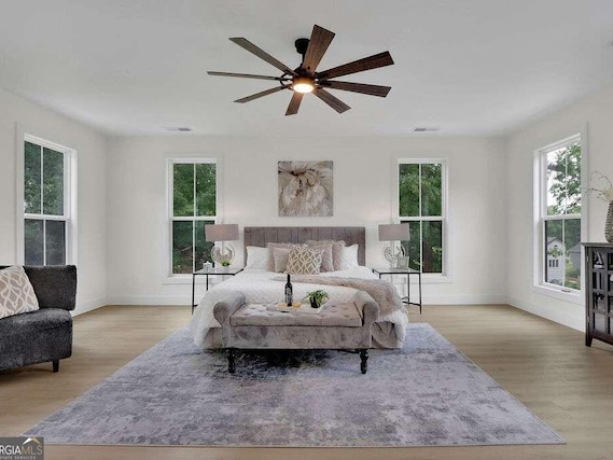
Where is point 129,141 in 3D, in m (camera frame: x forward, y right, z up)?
(6.36, -2.84, 1.42)

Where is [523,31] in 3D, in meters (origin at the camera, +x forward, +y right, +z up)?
(2.95, 1.68, 1.53)

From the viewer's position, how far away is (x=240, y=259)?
6.26m

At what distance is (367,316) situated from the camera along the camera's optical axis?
317 centimetres

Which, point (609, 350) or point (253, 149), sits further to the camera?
point (253, 149)

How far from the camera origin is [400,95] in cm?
435

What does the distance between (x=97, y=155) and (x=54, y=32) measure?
332 centimetres

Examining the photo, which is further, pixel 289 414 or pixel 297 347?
pixel 297 347

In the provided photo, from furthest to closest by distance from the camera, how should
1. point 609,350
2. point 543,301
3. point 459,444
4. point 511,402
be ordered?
point 543,301, point 609,350, point 511,402, point 459,444

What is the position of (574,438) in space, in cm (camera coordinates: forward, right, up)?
(217, 153, -120)

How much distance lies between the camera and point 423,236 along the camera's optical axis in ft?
21.0

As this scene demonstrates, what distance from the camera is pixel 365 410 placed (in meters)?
2.54

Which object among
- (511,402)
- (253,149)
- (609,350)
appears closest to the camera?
(511,402)

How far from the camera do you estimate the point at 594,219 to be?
432 cm

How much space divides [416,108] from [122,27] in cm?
331

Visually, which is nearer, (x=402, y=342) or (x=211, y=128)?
(x=402, y=342)

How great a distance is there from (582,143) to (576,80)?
93 cm

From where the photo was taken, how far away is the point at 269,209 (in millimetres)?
6290

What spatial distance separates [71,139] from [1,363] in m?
3.47

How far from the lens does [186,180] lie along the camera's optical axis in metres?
6.49

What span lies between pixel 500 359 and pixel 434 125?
3387mm

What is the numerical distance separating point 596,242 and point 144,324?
209 inches

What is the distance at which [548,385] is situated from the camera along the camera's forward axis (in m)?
2.93
